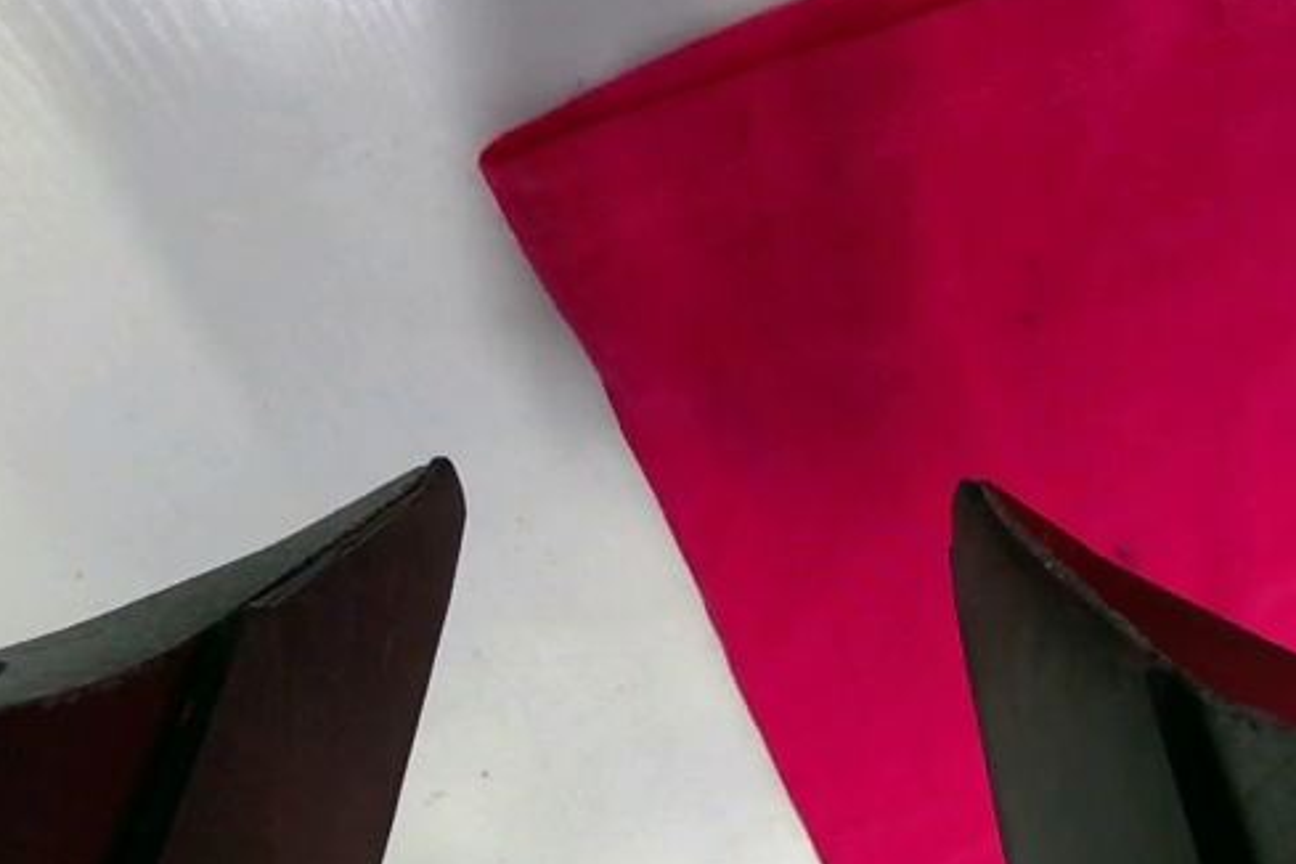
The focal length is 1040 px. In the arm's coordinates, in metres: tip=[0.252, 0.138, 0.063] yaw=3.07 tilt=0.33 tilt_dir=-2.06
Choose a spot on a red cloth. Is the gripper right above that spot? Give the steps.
Red cloth: pixel (1156, 208)
Spot straight below the gripper: (674, 302)
Offset right in the image: about 0.091 m
Offset up in the image: about 0.016 m
Image right, in the arm's axes = (cos(yaw), sin(yaw)) = (cos(3.07), sin(3.07)) = (-0.997, 0.072)
Image up, in the arm's axes = (-sin(yaw), cos(yaw)) = (-0.072, -0.997)
Move = offset right * image right + offset up * image up = 0.091 * (-0.997, 0.072) + 0.016 * (-0.072, -0.997) = (-0.092, -0.009) m
New position = tip + move = (0.252, 0.138) + (-0.092, -0.009) = (0.160, 0.129) m
Length of the move = sqrt((-0.092)^2 + (-0.009)^2) = 0.092 m
Lined up (within 0.02 m)? 0.092 >= 0.02, so no
